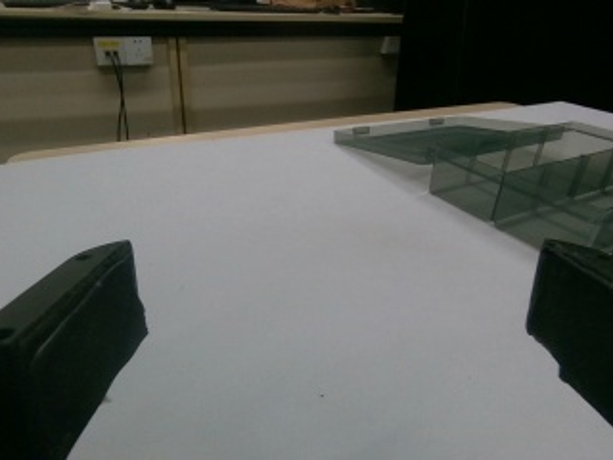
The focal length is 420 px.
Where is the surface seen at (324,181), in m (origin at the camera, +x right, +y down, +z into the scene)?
(0.015, -0.042, 0.354)

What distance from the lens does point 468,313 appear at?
0.216 metres

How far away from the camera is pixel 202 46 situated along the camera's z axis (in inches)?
56.21

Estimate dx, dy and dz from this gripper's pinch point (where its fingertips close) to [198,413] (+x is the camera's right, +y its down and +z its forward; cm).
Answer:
(-4.6, 6.3, 4.2)

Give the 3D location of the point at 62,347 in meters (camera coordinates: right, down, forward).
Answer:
(-0.038, 0.018, 0.063)

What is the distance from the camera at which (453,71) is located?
3.999 feet

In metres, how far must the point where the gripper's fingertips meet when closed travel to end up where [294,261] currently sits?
0.134

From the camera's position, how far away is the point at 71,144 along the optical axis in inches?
52.23

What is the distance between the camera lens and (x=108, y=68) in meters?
1.291

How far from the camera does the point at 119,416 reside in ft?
0.493

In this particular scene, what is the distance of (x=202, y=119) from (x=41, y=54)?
0.542 m

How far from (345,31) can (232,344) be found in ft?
5.780

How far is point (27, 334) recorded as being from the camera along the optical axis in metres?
0.057

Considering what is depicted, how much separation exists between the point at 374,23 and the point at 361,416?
74.11 inches

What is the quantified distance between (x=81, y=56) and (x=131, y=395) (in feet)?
4.546

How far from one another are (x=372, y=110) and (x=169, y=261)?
185.3 centimetres

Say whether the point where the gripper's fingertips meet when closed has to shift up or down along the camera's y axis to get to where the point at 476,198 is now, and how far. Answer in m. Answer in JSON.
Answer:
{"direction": "up", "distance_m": 0.030}

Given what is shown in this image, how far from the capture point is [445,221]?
1.002ft

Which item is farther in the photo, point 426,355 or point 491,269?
point 491,269

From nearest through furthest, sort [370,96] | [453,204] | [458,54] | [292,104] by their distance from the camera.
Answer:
[453,204] → [458,54] → [292,104] → [370,96]

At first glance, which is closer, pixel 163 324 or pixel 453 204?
pixel 163 324

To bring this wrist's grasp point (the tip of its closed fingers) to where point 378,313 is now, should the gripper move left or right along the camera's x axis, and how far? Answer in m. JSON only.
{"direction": "right", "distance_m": 0.031}

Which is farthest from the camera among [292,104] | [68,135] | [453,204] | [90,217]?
[292,104]

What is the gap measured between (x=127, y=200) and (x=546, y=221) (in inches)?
11.29

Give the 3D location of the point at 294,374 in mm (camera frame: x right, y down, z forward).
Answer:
(-5, 61, 174)

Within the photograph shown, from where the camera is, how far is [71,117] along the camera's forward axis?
1293 mm

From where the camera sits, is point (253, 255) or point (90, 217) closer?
point (253, 255)
